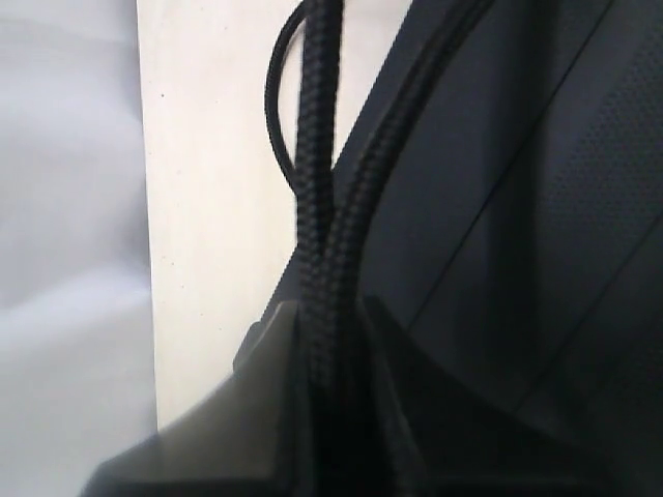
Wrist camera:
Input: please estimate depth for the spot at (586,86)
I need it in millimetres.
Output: Roughly 134 mm.
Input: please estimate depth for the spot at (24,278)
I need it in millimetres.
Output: Roughly 347 mm.
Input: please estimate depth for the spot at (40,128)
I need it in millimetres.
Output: Roughly 360 mm.
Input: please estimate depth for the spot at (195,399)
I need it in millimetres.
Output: Roughly 376 mm.
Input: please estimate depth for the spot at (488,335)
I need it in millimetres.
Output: Roughly 156 mm.
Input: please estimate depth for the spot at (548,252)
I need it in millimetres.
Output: Roughly 142 mm.
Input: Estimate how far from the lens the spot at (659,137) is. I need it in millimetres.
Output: Roughly 124 mm.
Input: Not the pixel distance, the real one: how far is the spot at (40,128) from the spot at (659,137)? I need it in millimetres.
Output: Roughly 370 mm.
